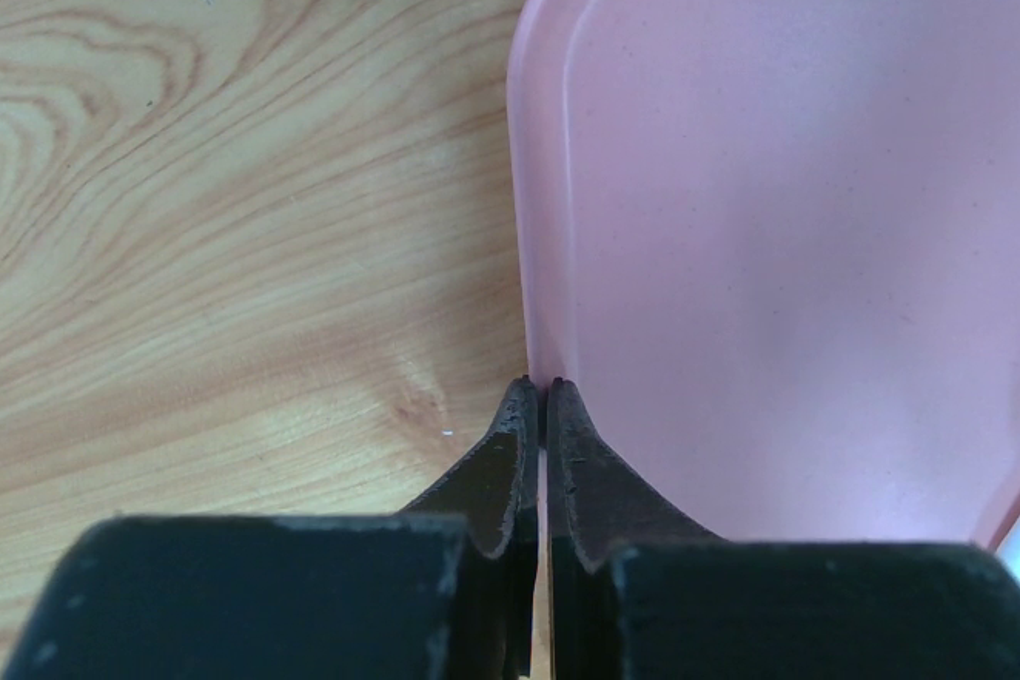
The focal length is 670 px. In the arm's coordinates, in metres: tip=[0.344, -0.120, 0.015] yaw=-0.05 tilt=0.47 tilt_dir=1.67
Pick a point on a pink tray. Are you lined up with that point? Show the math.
Pink tray: at (854, 133)
Going straight down, the gripper lands at: (547, 380)
Gap right in the image ≈ 0.058 m
Gap up in the image ≈ 0.058 m
Image right, in the arm's axes = (cos(yaw), sin(yaw)) = (cos(-0.05), sin(-0.05)) = (0.999, -0.050)
Image up, in the arm's axes = (-sin(yaw), cos(yaw)) = (0.050, 0.999)
Move = gap right · image right + gap up · image up = 0.058 · (0.999, -0.050) + 0.058 · (0.050, 0.999) = (0.061, 0.055) m
New position = tip + move = (0.344, -0.120) + (0.061, 0.055) = (0.405, -0.065) m
Length of the move = √(0.061² + 0.055²) = 0.082 m
Lined up (within 0.02 m)? 0.082 ≥ 0.02, so no
